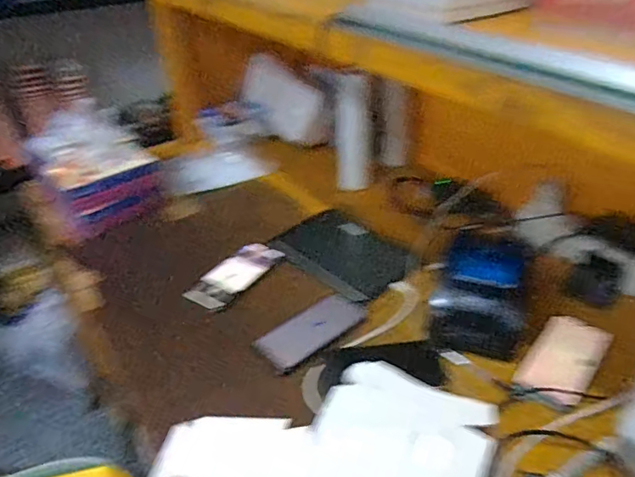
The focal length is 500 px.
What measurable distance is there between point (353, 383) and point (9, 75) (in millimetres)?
1542

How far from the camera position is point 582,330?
71.8cm

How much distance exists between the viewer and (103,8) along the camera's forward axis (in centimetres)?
164.5

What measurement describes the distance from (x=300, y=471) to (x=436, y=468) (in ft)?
0.483

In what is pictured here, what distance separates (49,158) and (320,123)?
57.9 cm

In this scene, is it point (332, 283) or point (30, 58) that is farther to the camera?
point (30, 58)

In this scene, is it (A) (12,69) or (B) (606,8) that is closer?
(B) (606,8)

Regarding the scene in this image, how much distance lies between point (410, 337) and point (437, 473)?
217mm

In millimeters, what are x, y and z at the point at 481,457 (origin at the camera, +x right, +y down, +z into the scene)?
(180, 239, 549)

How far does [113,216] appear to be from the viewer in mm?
1001

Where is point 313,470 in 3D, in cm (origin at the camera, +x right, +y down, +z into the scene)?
(-0.4, 25.4, 55.5)

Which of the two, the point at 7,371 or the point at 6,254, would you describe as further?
the point at 6,254

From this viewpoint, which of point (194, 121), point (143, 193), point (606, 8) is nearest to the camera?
point (606, 8)

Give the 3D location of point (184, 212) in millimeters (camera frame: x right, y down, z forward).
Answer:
(-281, -55, 1072)

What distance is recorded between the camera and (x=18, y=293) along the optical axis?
1.620 metres

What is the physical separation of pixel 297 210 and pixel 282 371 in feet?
1.576

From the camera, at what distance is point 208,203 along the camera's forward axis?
1.087m

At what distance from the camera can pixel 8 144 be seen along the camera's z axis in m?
1.721

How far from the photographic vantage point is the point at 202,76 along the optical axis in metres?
1.257

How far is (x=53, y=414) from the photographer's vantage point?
1.543 meters

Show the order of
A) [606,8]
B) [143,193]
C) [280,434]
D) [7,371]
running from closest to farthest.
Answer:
[280,434], [606,8], [143,193], [7,371]

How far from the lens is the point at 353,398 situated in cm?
61.5

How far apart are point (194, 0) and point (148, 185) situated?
1.458 ft
